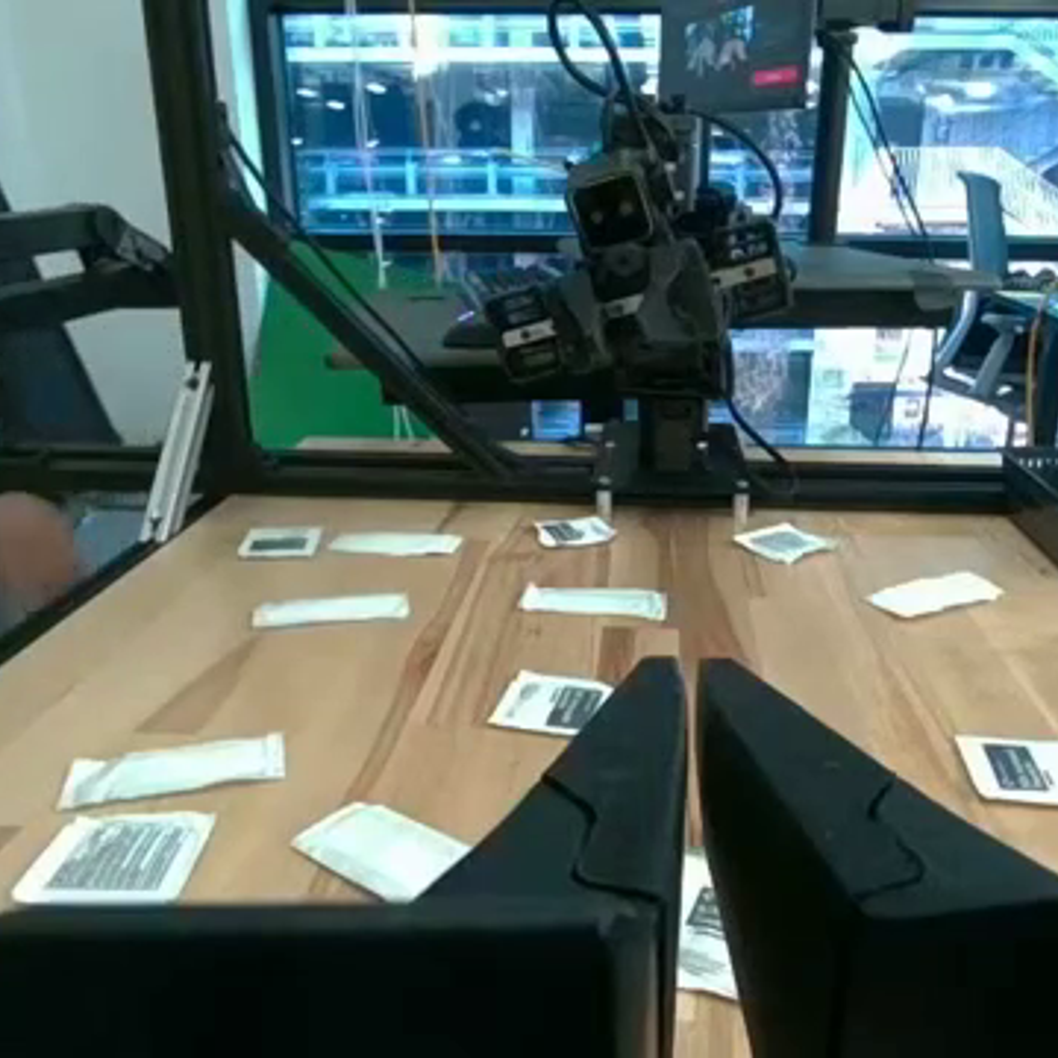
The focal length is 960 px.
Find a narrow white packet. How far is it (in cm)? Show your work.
Location: (157, 774)
Edge pixels: (63, 786), (283, 752)
Span in pixels = √((283 - 63)² + (786 - 752)²) = 223 px
Actual span ≈ 9.0 cm
Distance = focal length × actual span / span in pixels = 960 × 9.0 / 223 = 38.7 cm
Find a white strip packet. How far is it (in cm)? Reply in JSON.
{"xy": [360, 606], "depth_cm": 56.7}
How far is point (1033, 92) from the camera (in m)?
2.29
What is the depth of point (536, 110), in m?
2.57
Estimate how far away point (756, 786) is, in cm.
7.7
